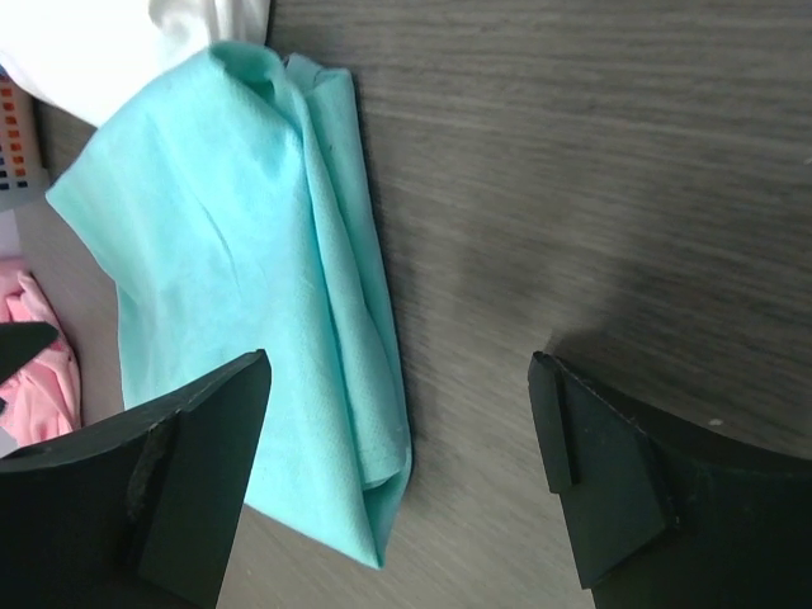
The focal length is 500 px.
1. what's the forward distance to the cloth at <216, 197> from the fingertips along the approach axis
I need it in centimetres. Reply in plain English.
About 7 centimeters along the axis.
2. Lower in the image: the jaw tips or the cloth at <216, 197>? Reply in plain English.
The jaw tips are lower in the image.
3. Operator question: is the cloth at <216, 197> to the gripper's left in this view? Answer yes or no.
yes
